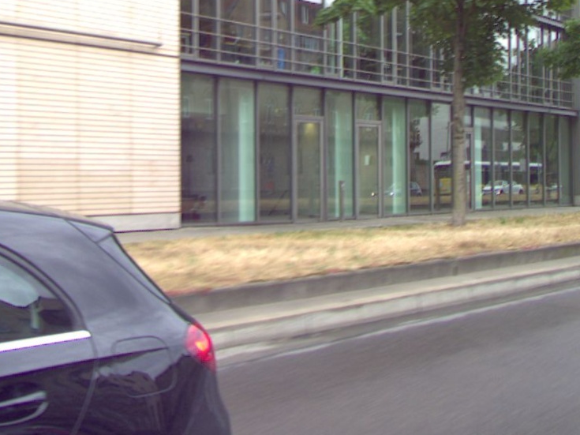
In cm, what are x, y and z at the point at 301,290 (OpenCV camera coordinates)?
(9, 70, 798)

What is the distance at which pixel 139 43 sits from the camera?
58.2 ft

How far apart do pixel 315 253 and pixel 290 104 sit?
12.9 metres

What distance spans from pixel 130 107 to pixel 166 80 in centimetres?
130

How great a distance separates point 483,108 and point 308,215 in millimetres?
11778

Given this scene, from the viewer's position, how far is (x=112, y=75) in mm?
17134

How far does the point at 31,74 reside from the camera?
50.9 feet

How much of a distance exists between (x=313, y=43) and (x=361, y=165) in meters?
3.98

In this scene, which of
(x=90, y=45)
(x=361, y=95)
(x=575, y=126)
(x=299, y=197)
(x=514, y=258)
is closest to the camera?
(x=514, y=258)

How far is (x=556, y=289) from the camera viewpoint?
1054 cm

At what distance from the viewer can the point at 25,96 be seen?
15.5 meters

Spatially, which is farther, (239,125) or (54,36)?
(239,125)

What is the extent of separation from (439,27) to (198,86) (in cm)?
641

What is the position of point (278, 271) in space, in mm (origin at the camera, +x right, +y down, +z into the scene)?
(-133, 525, 7982)

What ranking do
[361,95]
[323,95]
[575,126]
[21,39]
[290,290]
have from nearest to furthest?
1. [290,290]
2. [21,39]
3. [323,95]
4. [361,95]
5. [575,126]

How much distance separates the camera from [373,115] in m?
27.9

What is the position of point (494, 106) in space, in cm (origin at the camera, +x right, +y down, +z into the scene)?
(768, -415, 3155)

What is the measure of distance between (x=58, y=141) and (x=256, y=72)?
669 centimetres

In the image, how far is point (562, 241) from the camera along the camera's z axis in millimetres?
12654

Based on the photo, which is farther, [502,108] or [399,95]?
[502,108]

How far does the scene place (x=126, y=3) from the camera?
17.4 metres

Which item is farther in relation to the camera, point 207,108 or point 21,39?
point 207,108

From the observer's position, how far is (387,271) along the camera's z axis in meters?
9.13
